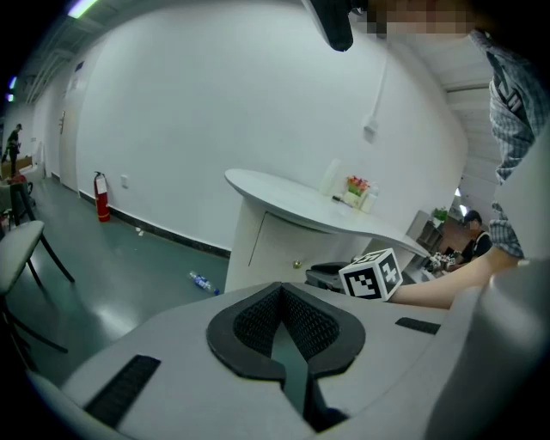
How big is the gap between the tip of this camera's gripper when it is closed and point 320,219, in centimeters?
18.8

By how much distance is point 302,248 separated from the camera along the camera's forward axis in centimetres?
36.6

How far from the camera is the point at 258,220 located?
37.8cm

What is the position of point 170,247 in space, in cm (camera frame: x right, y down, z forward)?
(-90.1, 23.1, 91.8)

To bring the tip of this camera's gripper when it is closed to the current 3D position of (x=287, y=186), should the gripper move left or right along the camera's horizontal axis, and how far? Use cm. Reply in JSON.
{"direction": "right", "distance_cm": 3.7}

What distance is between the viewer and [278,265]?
0.397m

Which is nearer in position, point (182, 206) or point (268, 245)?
point (268, 245)

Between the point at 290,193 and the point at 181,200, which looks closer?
the point at 290,193

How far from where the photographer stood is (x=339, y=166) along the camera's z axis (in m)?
0.668

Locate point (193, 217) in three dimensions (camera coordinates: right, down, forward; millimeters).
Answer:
(-625, -16, 888)

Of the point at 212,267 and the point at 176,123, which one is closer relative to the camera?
the point at 176,123

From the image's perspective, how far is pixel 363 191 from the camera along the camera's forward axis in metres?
0.746

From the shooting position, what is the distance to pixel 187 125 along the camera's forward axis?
2.059ft

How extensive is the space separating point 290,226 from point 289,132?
2.128 ft

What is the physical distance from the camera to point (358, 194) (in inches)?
29.78

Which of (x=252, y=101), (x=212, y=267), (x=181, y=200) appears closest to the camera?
(x=252, y=101)

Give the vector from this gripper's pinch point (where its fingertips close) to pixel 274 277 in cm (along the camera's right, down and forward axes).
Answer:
(-1.5, 14.0, 30.9)

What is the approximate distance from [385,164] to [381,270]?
1.041 meters

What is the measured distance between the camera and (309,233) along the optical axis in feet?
1.136

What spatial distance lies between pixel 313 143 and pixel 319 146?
4.4 centimetres

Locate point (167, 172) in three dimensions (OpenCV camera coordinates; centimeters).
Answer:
(-77.5, -33.8, 73.4)

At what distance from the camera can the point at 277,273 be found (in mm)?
411

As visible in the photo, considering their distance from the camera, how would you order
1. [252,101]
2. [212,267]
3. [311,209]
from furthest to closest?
[212,267] > [252,101] > [311,209]

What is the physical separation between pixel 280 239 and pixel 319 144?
0.689m

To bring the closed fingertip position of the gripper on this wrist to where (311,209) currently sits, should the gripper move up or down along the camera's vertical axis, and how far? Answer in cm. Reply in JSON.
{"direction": "up", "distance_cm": 8.0}

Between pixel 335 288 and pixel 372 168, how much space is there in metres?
0.957

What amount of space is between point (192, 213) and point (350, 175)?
1170 millimetres
